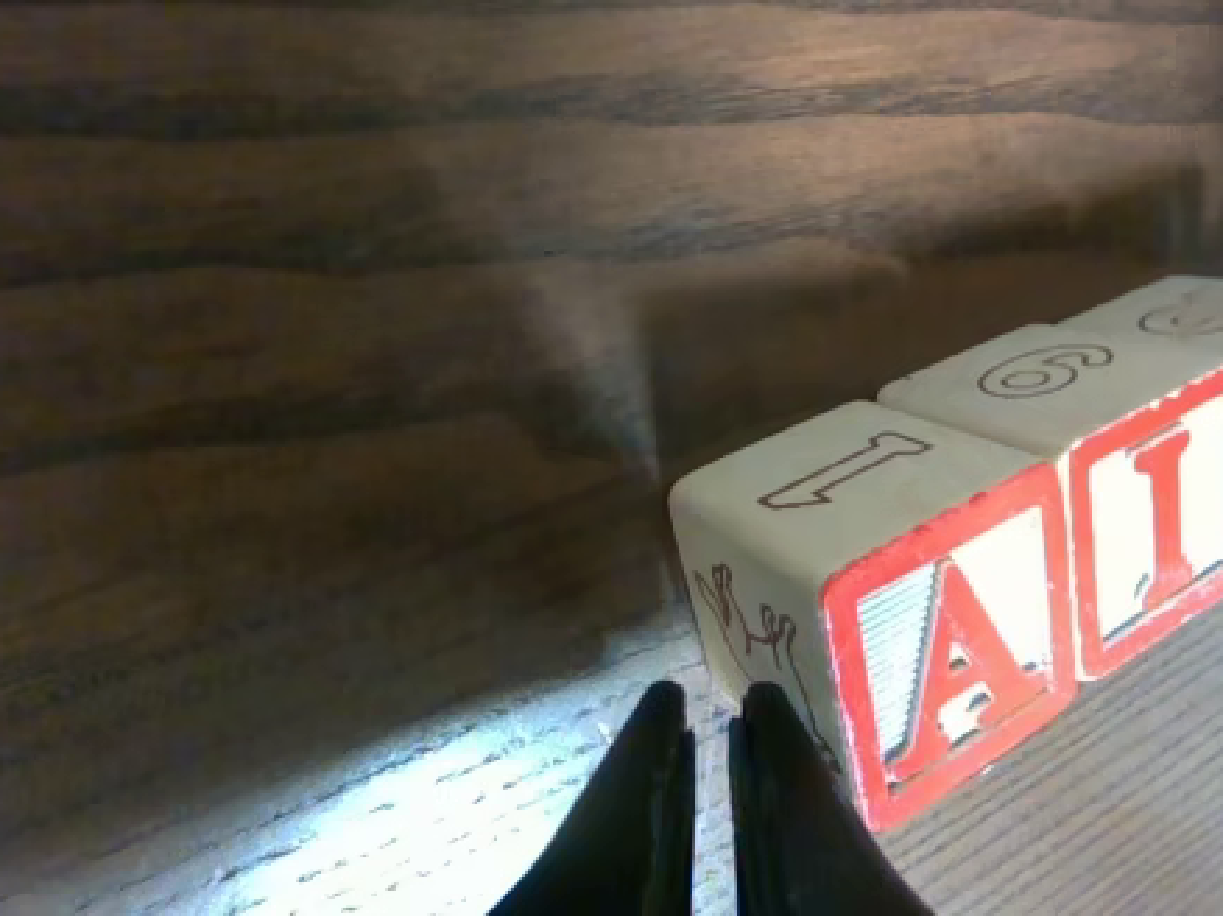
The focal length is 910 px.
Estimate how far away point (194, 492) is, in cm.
8.0
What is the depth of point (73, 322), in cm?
7.3
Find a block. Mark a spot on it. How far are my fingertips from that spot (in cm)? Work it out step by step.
Where the fingertips would meet: pixel (697, 736), depth ≈ 9.5 cm
Block: pixel (872, 529), depth ≈ 8.3 cm
Forward = object depth - fingertip depth = 8.3 - 9.5 = -1.2 cm
Right of the fingertips ≈ 1.6 cm
Down from the fingertips ≈ -2.3 cm
Distance = √(forward² + right² + down²) = √((-1.2)² + 1.6² + (-2.3)²) = 3.0 cm
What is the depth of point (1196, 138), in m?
0.14
